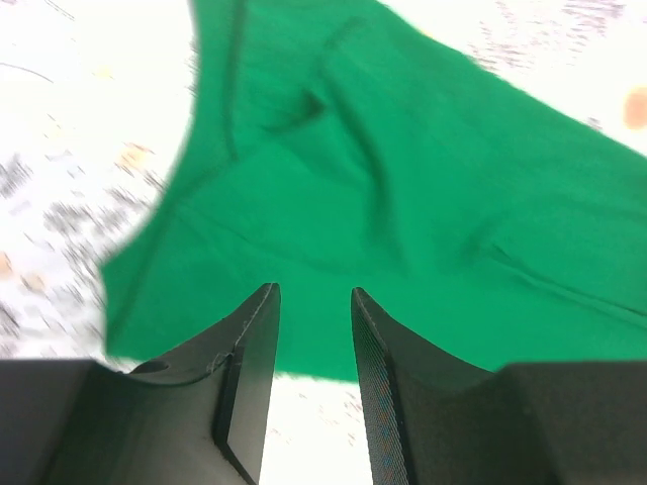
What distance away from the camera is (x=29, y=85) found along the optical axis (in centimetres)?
19.4

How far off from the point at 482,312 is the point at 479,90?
0.518 feet

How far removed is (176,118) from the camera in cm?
21.6

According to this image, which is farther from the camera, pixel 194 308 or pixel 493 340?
pixel 493 340

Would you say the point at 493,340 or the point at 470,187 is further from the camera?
the point at 493,340

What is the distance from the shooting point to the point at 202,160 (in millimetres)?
224

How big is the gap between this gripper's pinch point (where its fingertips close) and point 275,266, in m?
0.101

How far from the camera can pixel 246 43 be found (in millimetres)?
218

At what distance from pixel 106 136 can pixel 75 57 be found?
4.0cm

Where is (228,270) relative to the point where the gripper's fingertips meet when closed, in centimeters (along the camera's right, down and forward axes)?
(-5.1, -0.3, 9.0)

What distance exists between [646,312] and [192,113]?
41.1 centimetres

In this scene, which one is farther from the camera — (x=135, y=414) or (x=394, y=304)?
(x=394, y=304)

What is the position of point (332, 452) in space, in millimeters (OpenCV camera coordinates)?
(12, 149, 286)

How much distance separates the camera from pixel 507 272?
0.961 feet

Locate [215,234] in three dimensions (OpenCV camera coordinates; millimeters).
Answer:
(-59, -7, 233)

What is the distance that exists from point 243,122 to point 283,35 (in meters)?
0.054

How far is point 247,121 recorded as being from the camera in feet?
0.742

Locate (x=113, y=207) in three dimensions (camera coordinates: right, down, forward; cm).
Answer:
(-11.0, -2.1, 21.5)

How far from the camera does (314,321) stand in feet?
0.845

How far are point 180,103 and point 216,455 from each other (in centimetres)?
19.6

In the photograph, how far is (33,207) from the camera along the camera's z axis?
0.670 ft

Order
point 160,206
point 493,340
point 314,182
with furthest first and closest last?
point 493,340
point 314,182
point 160,206

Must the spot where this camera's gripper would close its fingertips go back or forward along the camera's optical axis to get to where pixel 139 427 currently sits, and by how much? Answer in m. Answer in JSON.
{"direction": "back", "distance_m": 0.109}

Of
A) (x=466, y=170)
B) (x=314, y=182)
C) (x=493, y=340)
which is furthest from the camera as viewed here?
(x=493, y=340)

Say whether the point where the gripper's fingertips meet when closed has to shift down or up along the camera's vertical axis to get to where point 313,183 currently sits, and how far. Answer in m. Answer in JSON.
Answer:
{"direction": "up", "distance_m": 0.056}

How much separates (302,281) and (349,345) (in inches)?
2.19

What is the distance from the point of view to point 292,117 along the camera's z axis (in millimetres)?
233
